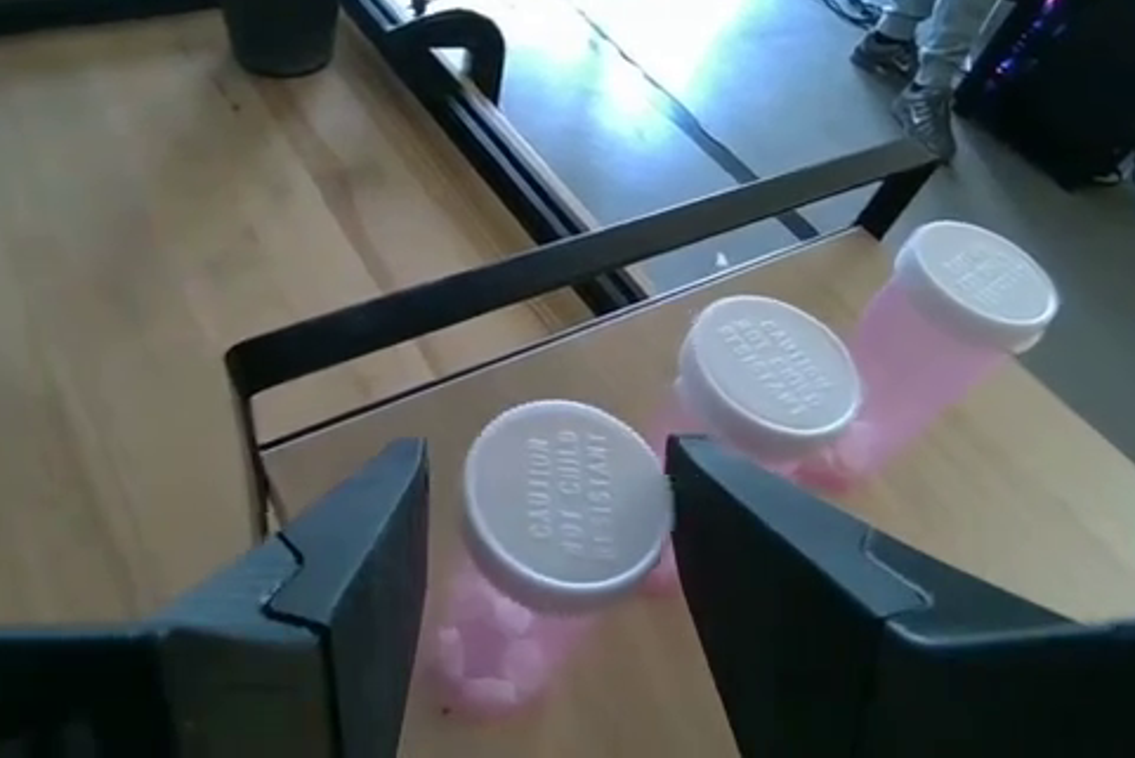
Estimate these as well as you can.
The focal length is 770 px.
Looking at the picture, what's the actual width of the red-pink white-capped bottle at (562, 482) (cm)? 2 cm
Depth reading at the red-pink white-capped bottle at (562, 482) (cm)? 10 cm
